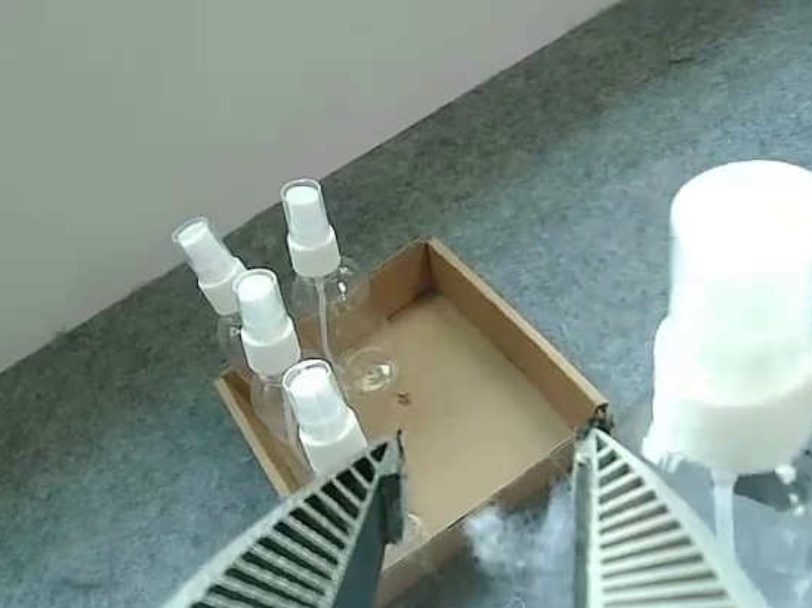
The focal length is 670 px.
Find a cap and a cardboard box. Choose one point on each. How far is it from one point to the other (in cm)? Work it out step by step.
Cap: pixel (312, 243), depth ≈ 32.6 cm
Cardboard box: pixel (487, 403), depth ≈ 35.8 cm
Gap in the image plane ≈ 12.0 cm
Depth gap = 35.8 − 32.6 = 3.2 cm
Total distance = √(gap in the image plane² + depth gap²) = √(12.0² + 3.2²) = 12.4 cm
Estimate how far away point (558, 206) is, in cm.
42.2
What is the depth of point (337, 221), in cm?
45.5
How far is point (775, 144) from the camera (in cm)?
41.4
